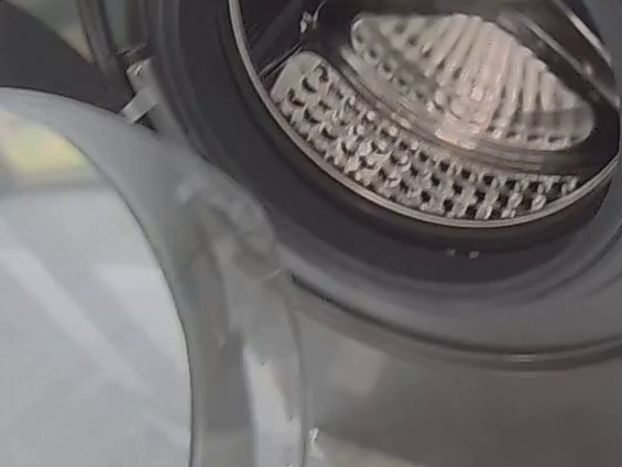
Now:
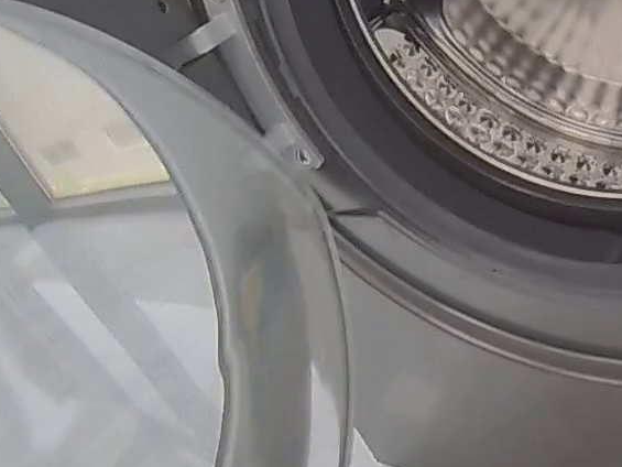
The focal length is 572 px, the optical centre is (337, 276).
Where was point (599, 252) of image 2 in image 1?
[434, 270]
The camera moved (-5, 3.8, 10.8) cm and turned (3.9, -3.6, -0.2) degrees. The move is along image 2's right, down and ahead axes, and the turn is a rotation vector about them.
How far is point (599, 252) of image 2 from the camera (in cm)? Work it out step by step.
In image 1: (434, 270)
Lens distortion: too large to triangulate
Estimated depth ≈ 30.7 cm
